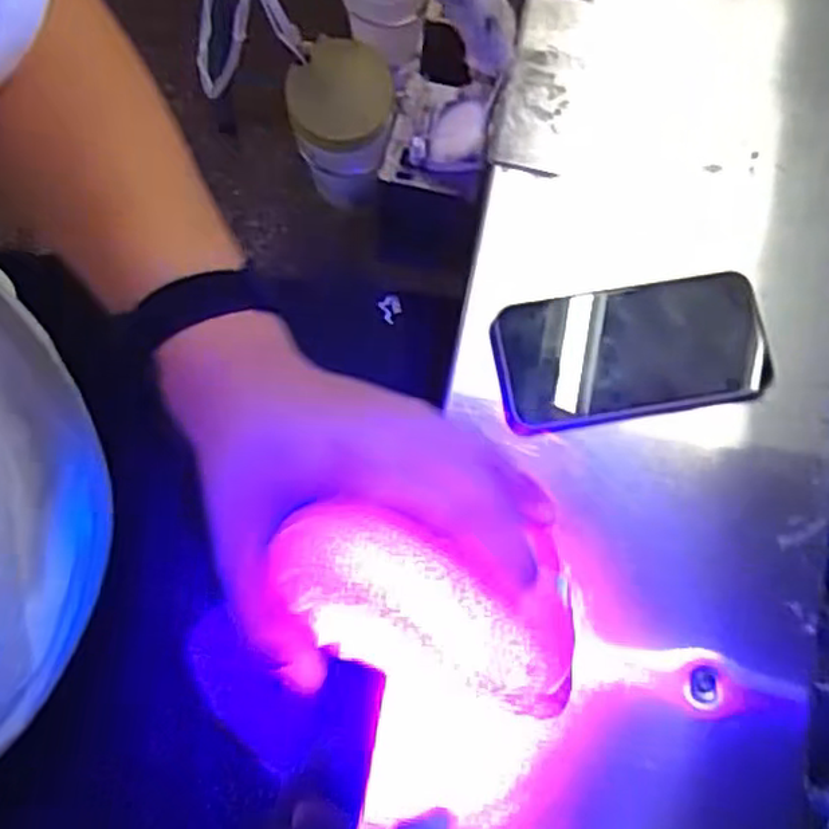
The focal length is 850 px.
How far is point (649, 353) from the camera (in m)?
0.50
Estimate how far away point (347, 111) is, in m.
0.59
